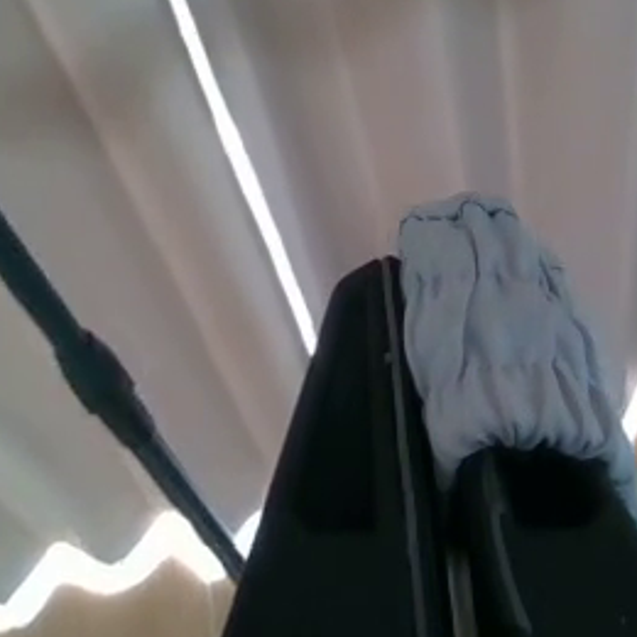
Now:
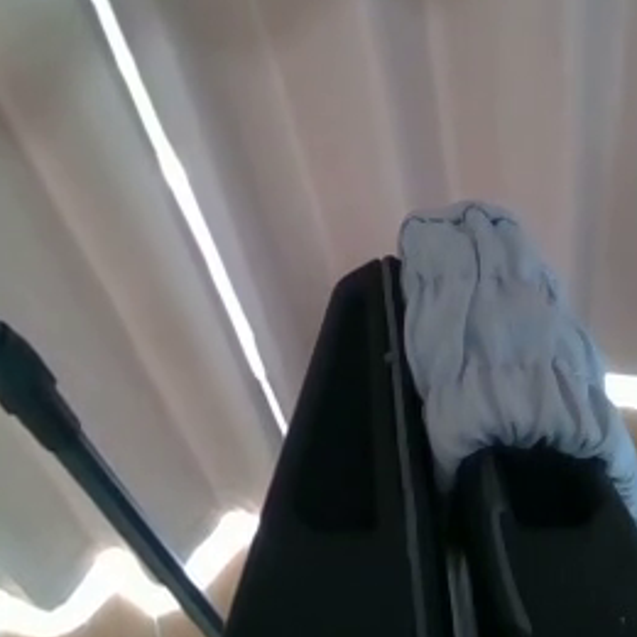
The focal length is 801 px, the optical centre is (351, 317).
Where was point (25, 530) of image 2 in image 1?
[93, 497]
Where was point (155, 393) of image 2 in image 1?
[219, 376]
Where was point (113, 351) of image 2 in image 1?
[182, 337]
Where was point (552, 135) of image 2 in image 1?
[619, 142]
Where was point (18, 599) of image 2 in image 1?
[81, 552]
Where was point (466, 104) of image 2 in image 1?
[534, 110]
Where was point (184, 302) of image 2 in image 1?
[250, 293]
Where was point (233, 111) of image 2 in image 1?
[305, 116]
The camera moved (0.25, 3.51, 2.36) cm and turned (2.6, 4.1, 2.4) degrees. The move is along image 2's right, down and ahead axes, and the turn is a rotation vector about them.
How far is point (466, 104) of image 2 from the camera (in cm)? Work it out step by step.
Same point in image 1: (534, 110)
Lens distortion: small
With the camera's turn undone = (534, 110) rotated by (-2.6, -4.1, -2.4) degrees = (465, 145)
Disparity in y = 145 - 104 = 41 px
Pixels from centre = 145 - 317 = -172 px
Depth = (focal length × move down - pixels from centre × move ahead) / disparity = (801 × 3.51 - (-172) × 2.36) / 41 = (2811.51 - (-405.92)) / 41 = 3217.43 / 41 = 78.5 cm
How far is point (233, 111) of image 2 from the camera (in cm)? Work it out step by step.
Same point in image 1: (305, 116)
Lens distortion: small
With the camera's turn undone = (305, 116) rotated by (-2.6, -4.1, -2.4) degrees = (240, 156)
Disparity in y = 156 - 111 = 45 px
Pixels from centre = 156 - 317 = -161 px
Depth = (focal length × move down - pixels from centre × move ahead) / disparity = (801 × 3.51 - (-161) × 2.36) / 45 = (2811.51 - (-379.96)) / 45 = 3191.47 / 45 = 70.9 cm
